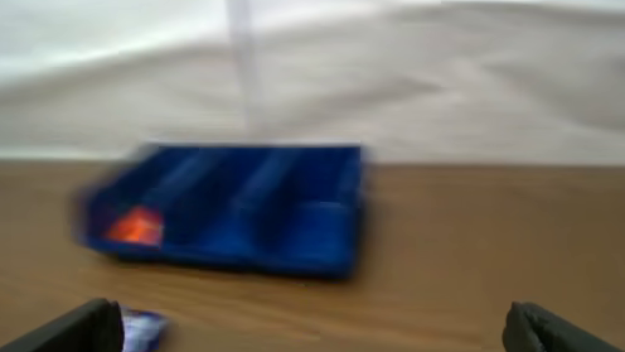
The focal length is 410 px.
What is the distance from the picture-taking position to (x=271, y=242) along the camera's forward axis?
42.9 cm

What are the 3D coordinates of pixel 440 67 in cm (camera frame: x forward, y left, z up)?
(52.9, -16.5, 14.0)

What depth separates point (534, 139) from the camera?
0.537 m

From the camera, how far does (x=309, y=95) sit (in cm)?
59.4

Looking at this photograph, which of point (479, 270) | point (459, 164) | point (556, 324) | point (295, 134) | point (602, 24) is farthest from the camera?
point (295, 134)

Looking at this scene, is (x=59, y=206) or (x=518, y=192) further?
(x=59, y=206)

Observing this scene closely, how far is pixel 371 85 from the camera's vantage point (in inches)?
22.20

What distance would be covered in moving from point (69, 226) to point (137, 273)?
0.176 m

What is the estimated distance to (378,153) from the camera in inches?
23.82

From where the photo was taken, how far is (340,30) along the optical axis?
543 millimetres

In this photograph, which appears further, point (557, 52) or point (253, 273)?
point (557, 52)

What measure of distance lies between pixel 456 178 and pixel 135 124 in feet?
1.734

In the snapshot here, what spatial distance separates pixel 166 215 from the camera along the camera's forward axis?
42.4 centimetres

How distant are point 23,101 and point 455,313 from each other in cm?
81.6

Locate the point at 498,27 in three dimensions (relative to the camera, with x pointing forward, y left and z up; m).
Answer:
(0.492, -0.224, 0.179)

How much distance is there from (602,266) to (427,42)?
1.040ft

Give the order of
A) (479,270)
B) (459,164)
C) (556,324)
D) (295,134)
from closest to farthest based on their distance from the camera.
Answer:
(556,324), (479,270), (459,164), (295,134)

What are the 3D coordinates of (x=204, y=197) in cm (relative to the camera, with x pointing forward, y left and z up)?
(49.0, 12.7, -2.5)

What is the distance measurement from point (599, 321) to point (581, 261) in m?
0.076

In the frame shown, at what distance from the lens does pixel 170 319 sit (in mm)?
369

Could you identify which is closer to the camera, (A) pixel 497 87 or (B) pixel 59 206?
(A) pixel 497 87

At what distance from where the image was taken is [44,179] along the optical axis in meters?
0.698

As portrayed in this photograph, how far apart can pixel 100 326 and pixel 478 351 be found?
293 millimetres
